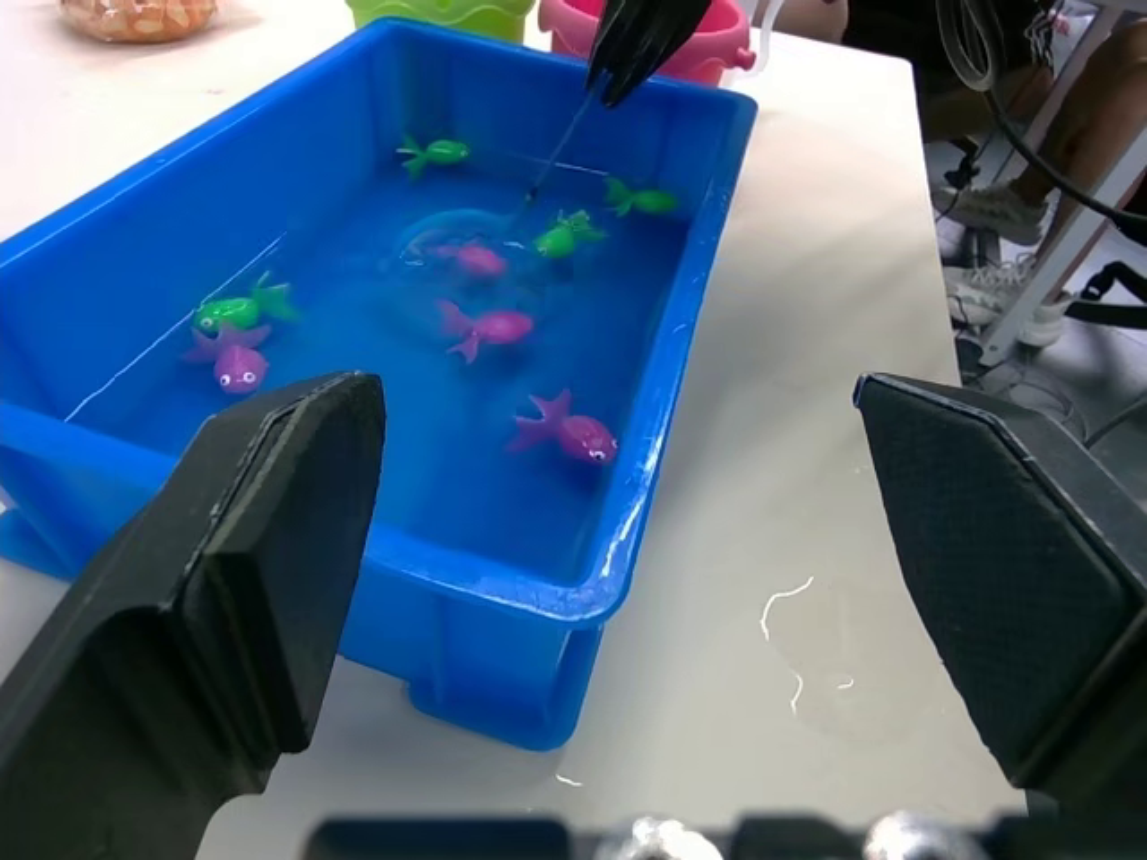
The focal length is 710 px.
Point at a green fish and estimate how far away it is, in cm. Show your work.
Location: (651, 201)
Edge pixels: (606, 194), (670, 211)
Size in the image = √((670 - 606)² + (211 - 194)²) = 66 px
True size ≈ 3.6 cm
Depth = focal length · true size / size in the image = 710 · 3.6 / 66 = 38.7 cm
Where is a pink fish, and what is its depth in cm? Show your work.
Location: (583, 438)
Edge pixels: (517, 416), (608, 430)
Size in the image = √((608 - 517)² + (430 - 416)²) = 92 px
True size ≈ 3.3 cm
Depth = focal length · true size / size in the image = 710 · 3.3 / 92 = 25.5 cm
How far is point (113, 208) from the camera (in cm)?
22.1
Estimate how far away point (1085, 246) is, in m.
1.055
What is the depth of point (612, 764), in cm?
19.7
